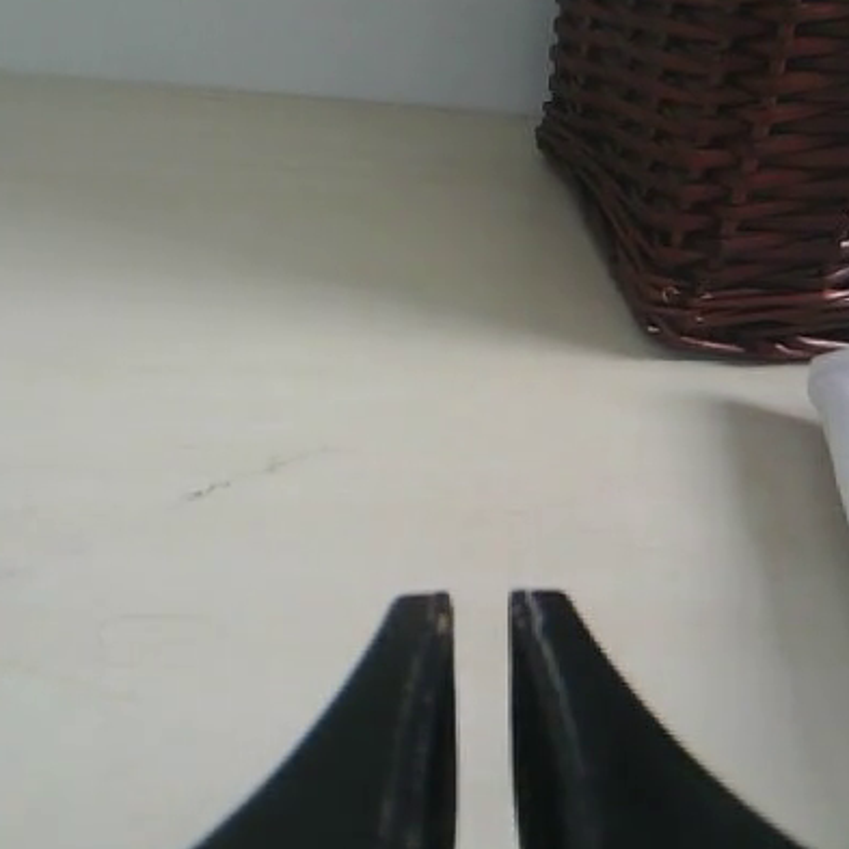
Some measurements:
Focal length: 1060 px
in gripper frame, up/down to the wicker basket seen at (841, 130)? Give it in millimetres. No need to be exact.
19 millimetres up

is the wicker basket left of the jaws
1) No 2) Yes
1

How far in front of the tool tip does the wicker basket sit along the gripper's pointing direction, ignoring sideways offset?
1) 462 millimetres 2) 221 millimetres 3) 667 millimetres 4) 320 millimetres
4

